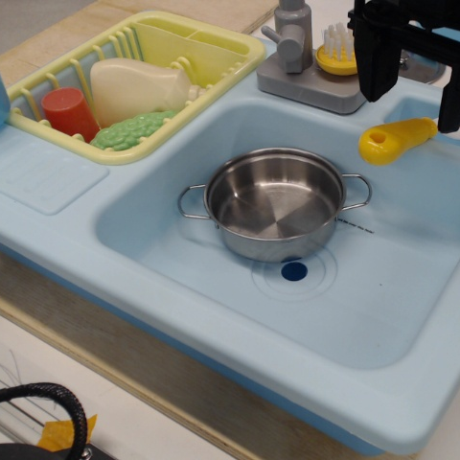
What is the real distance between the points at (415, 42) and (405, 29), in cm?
1.0
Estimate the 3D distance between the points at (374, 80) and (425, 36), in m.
0.042
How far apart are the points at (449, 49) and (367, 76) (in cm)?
5.5
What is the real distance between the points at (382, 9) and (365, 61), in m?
0.030
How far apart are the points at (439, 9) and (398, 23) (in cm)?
4.1
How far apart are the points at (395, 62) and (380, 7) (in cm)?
4.2
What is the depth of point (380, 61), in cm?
34.4
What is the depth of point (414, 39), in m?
0.320
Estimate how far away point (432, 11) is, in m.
0.294
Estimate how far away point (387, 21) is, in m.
0.330
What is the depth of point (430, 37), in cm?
31.7
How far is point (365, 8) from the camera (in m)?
0.327
